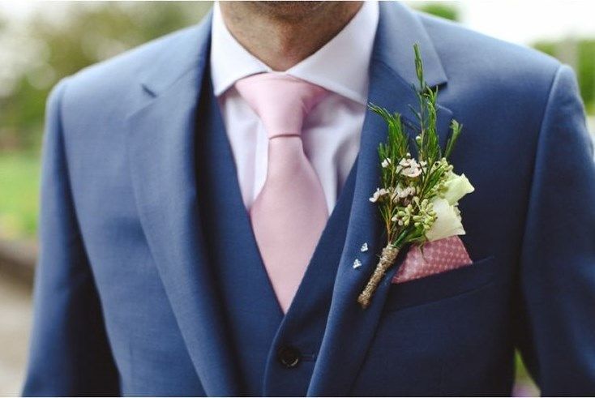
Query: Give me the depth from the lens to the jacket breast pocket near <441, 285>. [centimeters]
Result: Seen from the camera, the jacket breast pocket near <441, 285> lies at a depth of 96 cm.
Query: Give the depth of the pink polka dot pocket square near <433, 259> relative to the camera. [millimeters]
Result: In this image, the depth of the pink polka dot pocket square near <433, 259> is roughly 944 mm.
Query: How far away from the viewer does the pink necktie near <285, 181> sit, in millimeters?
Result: In this image, the depth of the pink necktie near <285, 181> is roughly 968 mm.
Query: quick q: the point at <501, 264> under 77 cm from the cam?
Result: nope
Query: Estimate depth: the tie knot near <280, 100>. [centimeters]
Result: Along the camera's viewing axis, the tie knot near <280, 100> is 98 cm out.
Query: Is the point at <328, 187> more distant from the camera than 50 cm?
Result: yep
